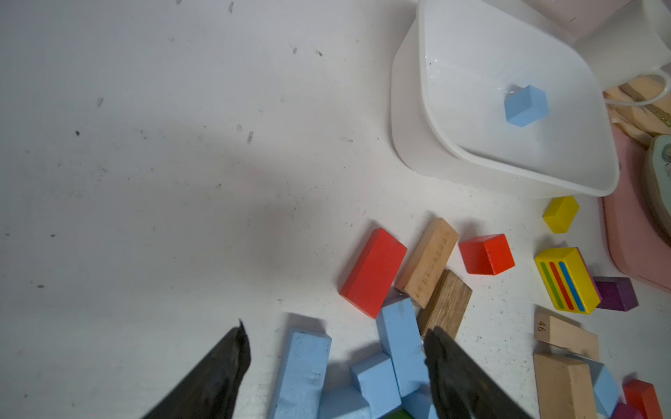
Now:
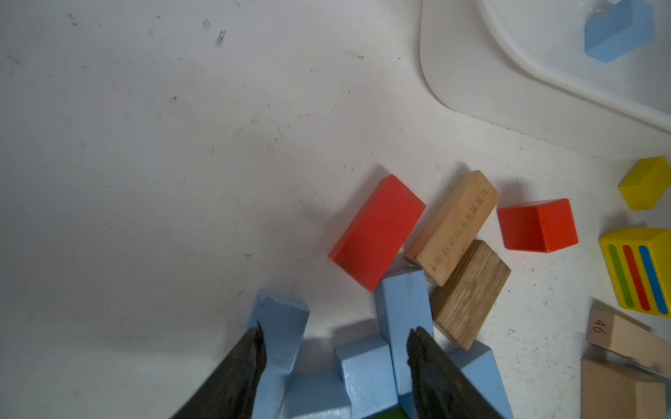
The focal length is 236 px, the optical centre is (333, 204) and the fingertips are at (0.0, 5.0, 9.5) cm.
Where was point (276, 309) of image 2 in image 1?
[306, 340]
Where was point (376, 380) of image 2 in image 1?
[384, 387]
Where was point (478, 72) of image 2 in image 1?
[433, 154]
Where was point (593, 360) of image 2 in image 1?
[541, 354]
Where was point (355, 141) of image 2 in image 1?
[352, 203]
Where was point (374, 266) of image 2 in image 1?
[374, 298]
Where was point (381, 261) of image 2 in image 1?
[379, 294]
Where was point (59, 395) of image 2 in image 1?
out of view
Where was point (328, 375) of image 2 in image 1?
[348, 388]
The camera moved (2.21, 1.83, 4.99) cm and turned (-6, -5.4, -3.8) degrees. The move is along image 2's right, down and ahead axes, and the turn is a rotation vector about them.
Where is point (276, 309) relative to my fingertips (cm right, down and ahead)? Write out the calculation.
Match in image 1: (306, 340)
Lens distortion: small
With the camera's turn undone = (306, 340) rotated by (6, 5.4, 3.8) degrees = (322, 307)
Shift in x = 322 - 276 = 46 px
Pixels from centre = 322 - 333 = -11 px
Depth = (focal length * move right - pixels from centre * move ahead) / shift = (236 * 2.21 - (-11) * 4.99) / 46 = (521.56 - (-54.89)) / 46 = 576.45 / 46 = 12.5 cm
Right of the camera: about -3.1 cm
Down from the camera: about 5.2 cm
From the fingertips = (right, down, depth) - fingertips = (-3.1, 5.2, 12.5) - (0.0, 5.0, 9.5) = (-3.1, 0.2, 3.0) cm
Between the fingers? no
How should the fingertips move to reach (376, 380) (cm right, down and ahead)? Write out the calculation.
Match in image 1: (384, 387)
Lens distortion: small, but non-square pixels can throw off triangulation
Estimated depth: about 13.1 cm
Right of the camera: about 2.4 cm
Down from the camera: about 9.2 cm
From the fingertips = (right, down, depth) - fingertips = (2.4, 9.2, 13.1) - (0.0, 5.0, 9.5) = (2.4, 4.2, 3.6) cm
Between the fingers? no
